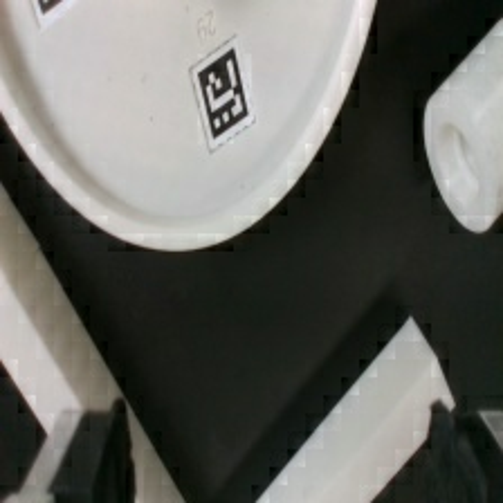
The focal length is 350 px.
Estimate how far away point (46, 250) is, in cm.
19.5
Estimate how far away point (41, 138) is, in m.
0.170
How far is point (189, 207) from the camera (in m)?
0.189
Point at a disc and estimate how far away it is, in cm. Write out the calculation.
Position in the image: (158, 113)
Edges: (10, 125), (331, 125)
Size in pixels = 331 - 10 = 321 px
Actual size ≈ 15.4 cm
Depth = focal length × actual size / size in pixels = 350 × 15.4 / 321 = 16.8 cm
